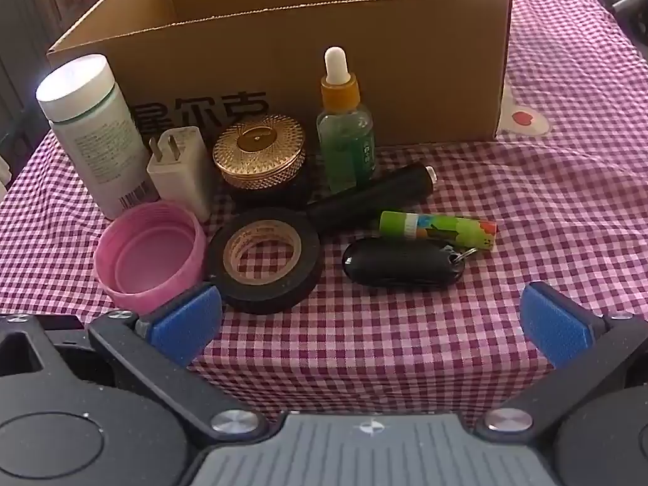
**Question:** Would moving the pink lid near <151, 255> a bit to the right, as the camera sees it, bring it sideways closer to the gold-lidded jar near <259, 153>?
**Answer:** yes

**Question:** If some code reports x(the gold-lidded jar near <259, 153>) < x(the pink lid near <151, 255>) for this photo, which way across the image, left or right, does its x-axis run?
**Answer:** left

